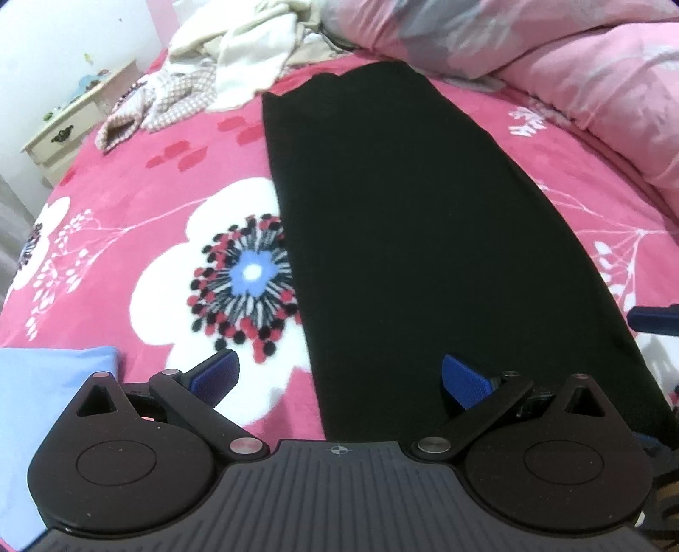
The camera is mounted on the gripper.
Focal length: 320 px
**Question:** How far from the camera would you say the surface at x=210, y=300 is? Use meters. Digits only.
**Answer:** 0.239

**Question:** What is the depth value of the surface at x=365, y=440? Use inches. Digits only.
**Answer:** 6.5

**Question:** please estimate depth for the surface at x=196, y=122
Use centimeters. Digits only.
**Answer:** 43.7

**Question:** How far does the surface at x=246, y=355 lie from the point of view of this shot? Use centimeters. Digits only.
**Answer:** 21.2

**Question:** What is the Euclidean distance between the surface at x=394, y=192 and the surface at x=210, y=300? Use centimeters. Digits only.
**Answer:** 17.3

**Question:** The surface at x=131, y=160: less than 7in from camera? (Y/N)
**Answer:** N

